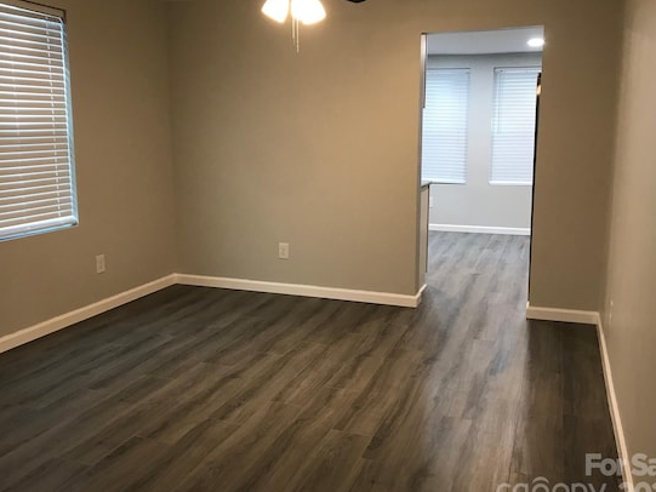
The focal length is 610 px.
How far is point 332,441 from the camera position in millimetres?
2706

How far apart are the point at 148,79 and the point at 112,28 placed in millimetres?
524

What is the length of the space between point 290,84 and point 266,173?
2.44 ft

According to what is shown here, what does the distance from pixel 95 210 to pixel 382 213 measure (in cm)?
212

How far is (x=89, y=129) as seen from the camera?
4.29 metres

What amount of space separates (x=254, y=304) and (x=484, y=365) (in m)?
1.93

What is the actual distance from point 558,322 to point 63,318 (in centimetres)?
343

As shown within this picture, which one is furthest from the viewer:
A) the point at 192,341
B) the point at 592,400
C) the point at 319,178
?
the point at 319,178

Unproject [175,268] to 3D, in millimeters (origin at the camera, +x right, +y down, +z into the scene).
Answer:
(-1352, 198, 5399)

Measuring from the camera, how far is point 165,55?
5039mm

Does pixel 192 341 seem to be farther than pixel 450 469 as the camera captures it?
Yes

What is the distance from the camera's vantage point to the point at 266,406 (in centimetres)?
305

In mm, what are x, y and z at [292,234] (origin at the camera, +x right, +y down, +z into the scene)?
(-288, -95, 4989)

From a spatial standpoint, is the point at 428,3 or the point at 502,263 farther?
the point at 502,263

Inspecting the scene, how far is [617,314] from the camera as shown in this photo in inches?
120

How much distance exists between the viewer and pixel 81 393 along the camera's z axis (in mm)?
3186

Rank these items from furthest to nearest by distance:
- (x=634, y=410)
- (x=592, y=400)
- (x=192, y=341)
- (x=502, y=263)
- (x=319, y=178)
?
(x=502, y=263) → (x=319, y=178) → (x=192, y=341) → (x=592, y=400) → (x=634, y=410)

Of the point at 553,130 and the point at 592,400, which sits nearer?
the point at 592,400

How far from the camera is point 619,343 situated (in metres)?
2.91

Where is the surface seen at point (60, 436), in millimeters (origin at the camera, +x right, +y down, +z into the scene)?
(-1197, 853, 2737)

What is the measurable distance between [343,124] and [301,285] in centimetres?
136

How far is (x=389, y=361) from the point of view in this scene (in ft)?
11.9

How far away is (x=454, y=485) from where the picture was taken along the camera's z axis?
238 cm
